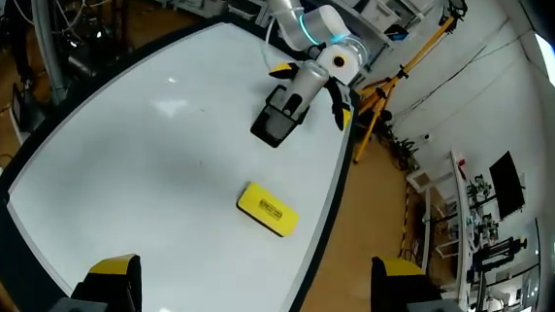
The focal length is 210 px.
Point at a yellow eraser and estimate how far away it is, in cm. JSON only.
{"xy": [256, 200], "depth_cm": 34.7}
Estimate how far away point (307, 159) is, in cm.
46.3
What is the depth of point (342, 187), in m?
0.47
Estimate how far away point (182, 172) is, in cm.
34.7
